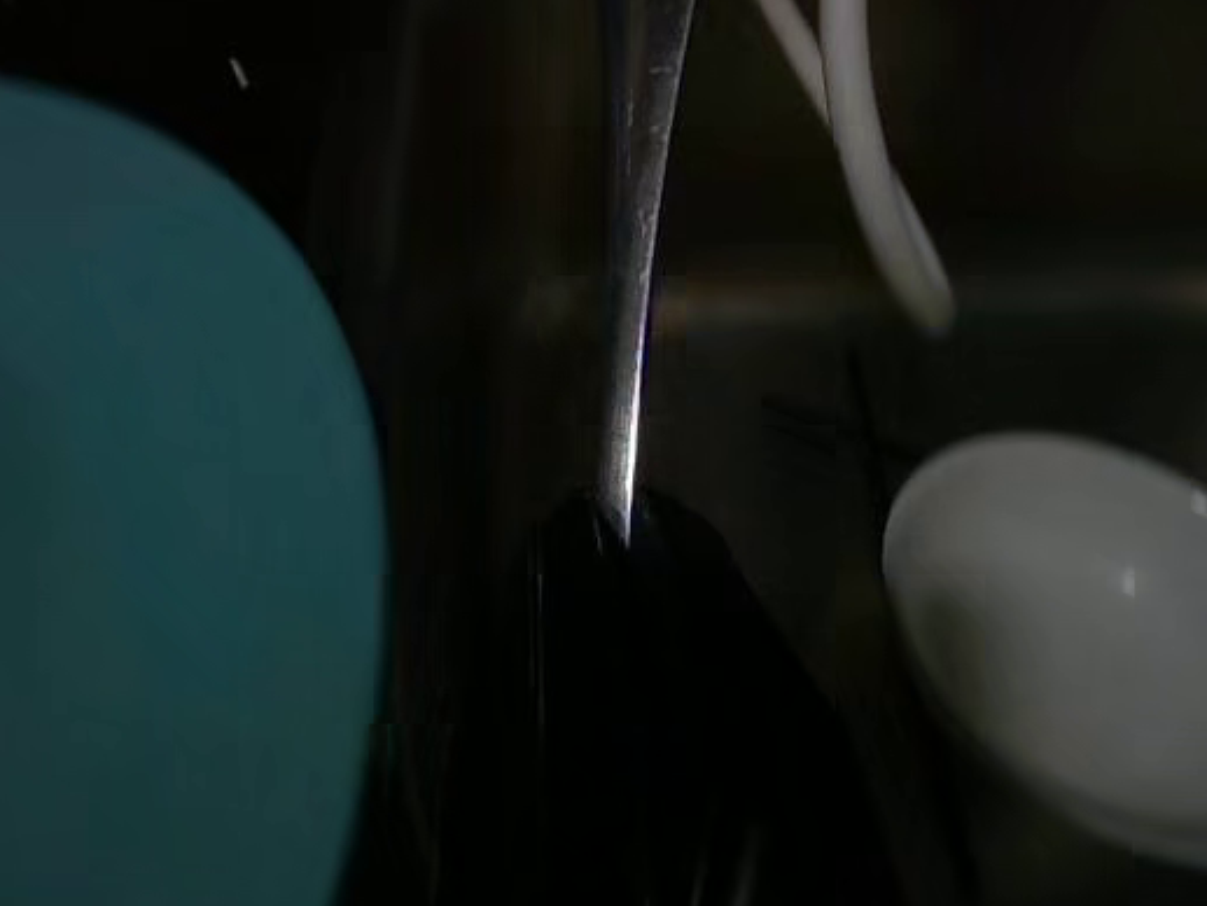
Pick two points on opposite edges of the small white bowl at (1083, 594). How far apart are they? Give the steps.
True span ≈ 13.9 cm
Opposite edges: (1083, 440), (1083, 830)
Span in pixels = 830 - 440 = 390 px
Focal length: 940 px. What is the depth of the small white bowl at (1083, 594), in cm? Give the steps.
Distance = focal length · true span / span in pixels = 940 · 13.9 / 390 = 33.5 cm
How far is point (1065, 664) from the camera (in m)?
0.331
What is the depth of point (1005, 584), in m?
0.343
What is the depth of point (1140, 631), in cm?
33.7
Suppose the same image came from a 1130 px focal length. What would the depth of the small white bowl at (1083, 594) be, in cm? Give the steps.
Distance = focal length · true span / span in pixels = 1130 · 13.9 / 390 = 40.3 cm
